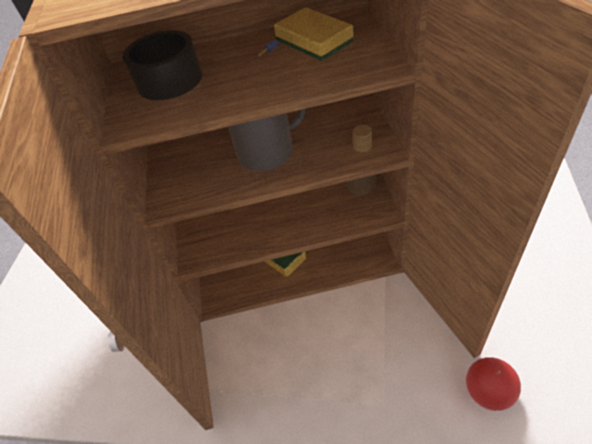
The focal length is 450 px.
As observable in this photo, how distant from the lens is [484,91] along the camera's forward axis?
0.473 m

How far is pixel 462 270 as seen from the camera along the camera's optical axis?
2.213 ft

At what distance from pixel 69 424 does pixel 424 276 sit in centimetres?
67.2

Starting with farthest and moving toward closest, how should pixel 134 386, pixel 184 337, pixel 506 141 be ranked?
pixel 134 386 > pixel 184 337 > pixel 506 141

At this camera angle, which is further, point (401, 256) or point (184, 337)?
point (401, 256)

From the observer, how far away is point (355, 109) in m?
0.763

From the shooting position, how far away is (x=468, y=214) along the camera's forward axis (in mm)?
597

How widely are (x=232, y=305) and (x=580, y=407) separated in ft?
1.980

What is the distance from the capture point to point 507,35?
41.5cm

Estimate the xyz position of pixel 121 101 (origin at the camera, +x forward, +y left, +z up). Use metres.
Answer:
(0.608, 0.233, 0.161)

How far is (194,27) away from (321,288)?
0.507m

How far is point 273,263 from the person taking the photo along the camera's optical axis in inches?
35.78

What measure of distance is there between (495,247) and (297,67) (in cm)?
34.5

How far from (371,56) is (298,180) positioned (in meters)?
0.198

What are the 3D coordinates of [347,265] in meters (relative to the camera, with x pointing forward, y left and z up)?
(0.908, -0.103, -0.088)

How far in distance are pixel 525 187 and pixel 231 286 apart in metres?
0.596

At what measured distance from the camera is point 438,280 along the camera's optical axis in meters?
0.765

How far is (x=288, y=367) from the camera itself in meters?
0.803

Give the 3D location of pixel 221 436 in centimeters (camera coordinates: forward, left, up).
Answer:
(74.3, 12.2, -35.0)

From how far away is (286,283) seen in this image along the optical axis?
0.901m

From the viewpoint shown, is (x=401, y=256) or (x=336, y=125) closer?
(x=336, y=125)

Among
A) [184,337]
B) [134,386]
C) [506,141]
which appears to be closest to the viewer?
[506,141]
